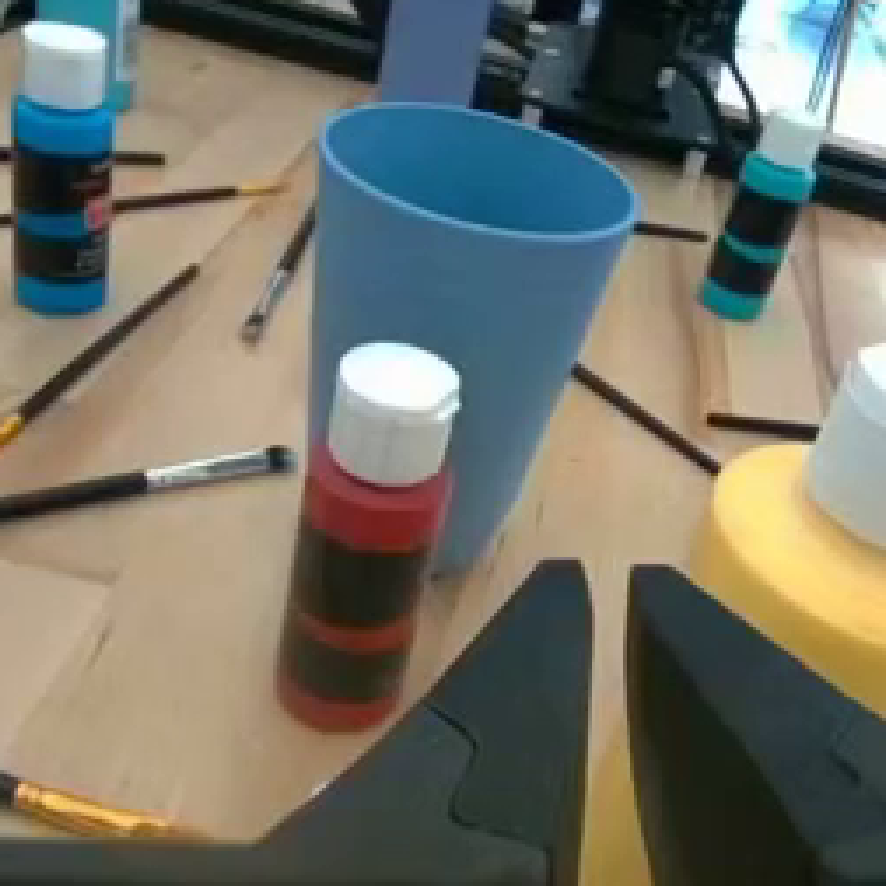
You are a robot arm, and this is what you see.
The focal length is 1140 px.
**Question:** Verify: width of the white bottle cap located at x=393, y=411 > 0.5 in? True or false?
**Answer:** True.

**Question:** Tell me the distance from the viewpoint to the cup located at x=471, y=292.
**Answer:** Roughly 11 in.

